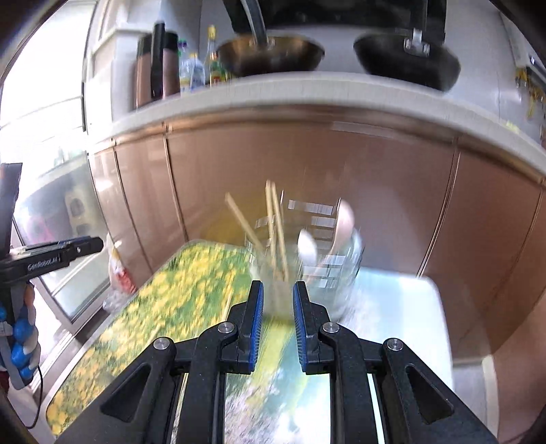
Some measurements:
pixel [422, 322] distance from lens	273 millimeters
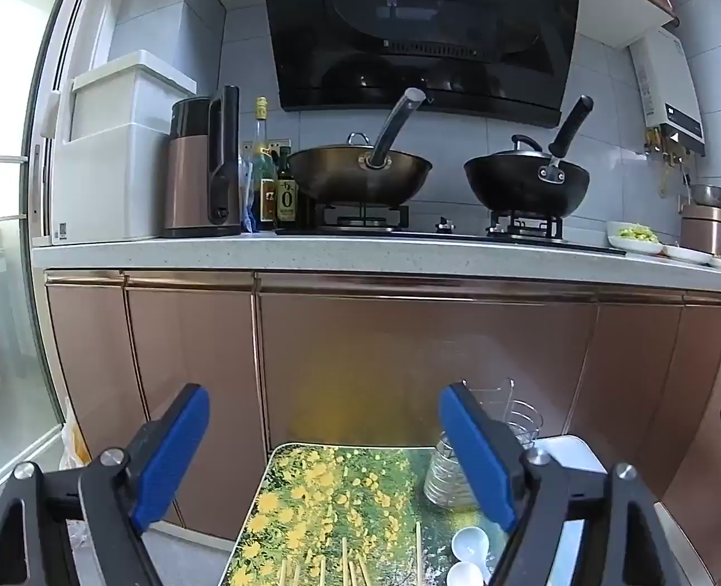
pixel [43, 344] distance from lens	656 millimeters
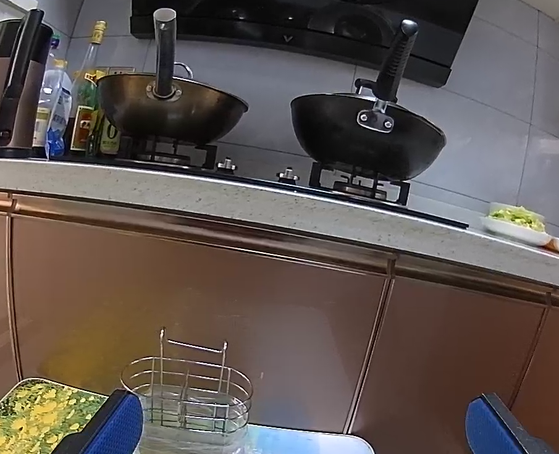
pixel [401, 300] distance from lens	497 millimeters
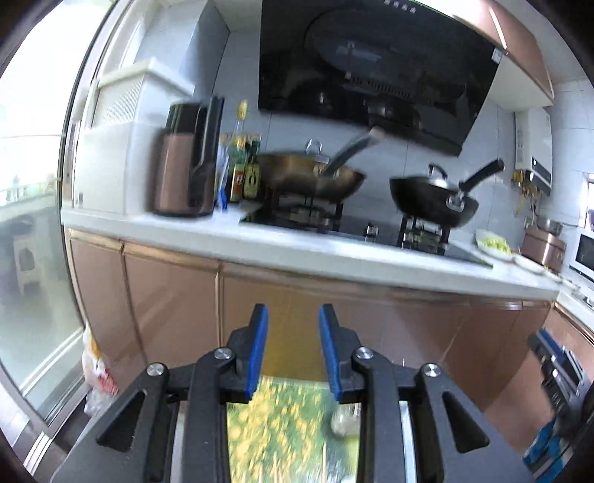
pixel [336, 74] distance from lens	617 millimeters
